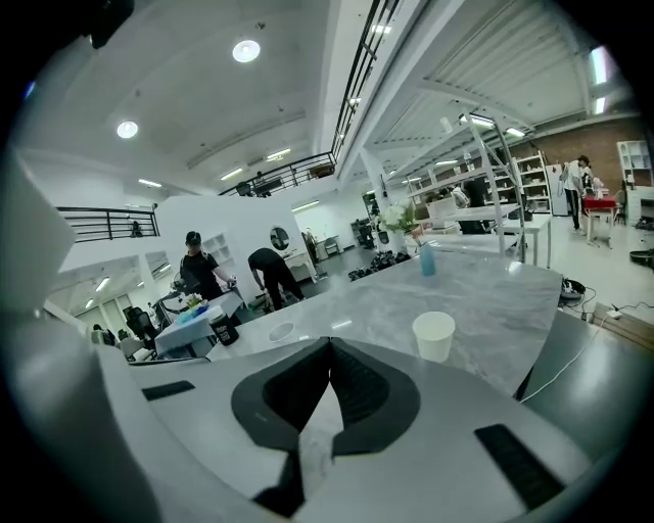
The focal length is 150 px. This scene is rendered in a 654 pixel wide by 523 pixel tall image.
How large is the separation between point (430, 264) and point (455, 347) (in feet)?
1.12

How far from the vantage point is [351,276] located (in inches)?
107.38

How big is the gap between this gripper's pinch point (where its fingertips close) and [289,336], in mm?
258

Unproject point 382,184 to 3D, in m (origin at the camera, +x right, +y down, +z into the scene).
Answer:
(0.975, -1.516, 2.632)

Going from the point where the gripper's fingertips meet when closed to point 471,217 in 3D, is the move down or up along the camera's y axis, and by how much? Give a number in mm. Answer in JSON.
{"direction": "up", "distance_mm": 546}

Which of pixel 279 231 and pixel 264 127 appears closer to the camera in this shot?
pixel 279 231

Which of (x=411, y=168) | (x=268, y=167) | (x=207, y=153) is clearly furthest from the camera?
(x=268, y=167)

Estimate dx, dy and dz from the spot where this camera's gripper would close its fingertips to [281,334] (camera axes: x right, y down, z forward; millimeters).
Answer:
(-122, 130, 268)

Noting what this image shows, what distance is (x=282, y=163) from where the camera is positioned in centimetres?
686.5

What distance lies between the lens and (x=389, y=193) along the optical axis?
8.739 ft

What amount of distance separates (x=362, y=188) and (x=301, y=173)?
2422 mm

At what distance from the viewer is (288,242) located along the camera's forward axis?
3.60 metres

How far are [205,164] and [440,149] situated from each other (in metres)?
8.32

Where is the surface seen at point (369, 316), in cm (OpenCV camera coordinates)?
(11.4, 15.3, 43.8)

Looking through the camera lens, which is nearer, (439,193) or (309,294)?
(439,193)

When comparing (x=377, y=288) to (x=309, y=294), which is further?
(x=309, y=294)

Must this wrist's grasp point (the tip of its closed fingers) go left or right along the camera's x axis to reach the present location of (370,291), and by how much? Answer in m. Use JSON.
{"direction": "right", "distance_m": 0.160}

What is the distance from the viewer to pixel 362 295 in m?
0.58

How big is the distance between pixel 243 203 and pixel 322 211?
116.86 inches

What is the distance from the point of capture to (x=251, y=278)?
11.265 feet

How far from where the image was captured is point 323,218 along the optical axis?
5.64m

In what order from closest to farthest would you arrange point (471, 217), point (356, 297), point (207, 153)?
point (356, 297)
point (471, 217)
point (207, 153)

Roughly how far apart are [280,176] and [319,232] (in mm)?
2525

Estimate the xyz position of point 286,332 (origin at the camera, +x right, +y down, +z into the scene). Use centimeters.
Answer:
(-11.6, 17.8, 37.8)

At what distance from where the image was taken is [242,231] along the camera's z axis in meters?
3.33

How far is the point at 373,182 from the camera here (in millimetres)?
2742

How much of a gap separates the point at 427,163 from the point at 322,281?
301.6 cm
